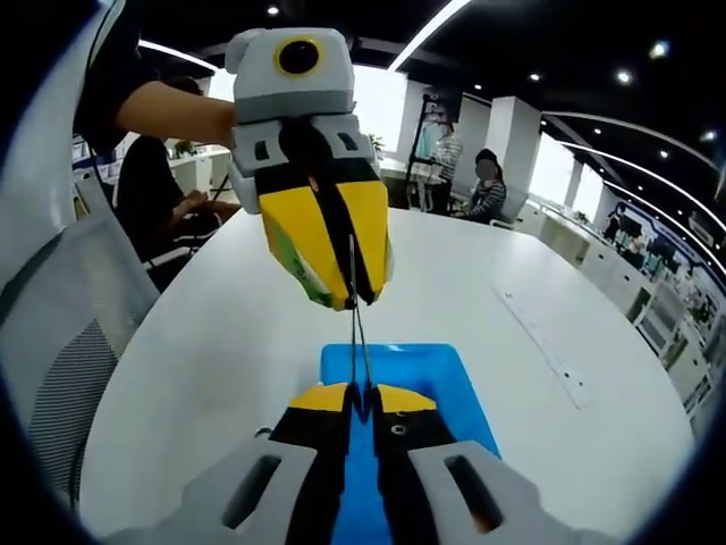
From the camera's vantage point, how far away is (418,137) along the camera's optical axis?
5.476 feet

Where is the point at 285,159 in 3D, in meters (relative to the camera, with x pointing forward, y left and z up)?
(0.097, 0.036, 0.054)

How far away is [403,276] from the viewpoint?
0.410m

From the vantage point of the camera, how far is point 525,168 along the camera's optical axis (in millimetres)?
3287

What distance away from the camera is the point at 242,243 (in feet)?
1.391

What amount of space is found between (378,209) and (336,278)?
0.034 metres

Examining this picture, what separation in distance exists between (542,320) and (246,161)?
0.485 meters

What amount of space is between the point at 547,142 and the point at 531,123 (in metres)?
1.063

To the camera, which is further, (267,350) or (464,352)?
(464,352)

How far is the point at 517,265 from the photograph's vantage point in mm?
555

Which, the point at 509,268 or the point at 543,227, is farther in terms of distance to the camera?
the point at 543,227

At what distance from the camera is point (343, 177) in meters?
0.095

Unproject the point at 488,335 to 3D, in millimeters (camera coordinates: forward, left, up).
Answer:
(304, -178, -83)

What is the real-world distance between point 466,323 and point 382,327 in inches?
5.08

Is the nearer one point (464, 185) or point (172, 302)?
point (172, 302)

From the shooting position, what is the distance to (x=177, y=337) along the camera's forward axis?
0.693ft

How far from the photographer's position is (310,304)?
12.15 inches

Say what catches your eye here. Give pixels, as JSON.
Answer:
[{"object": "thin metal tweezers", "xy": [355, 311]}]
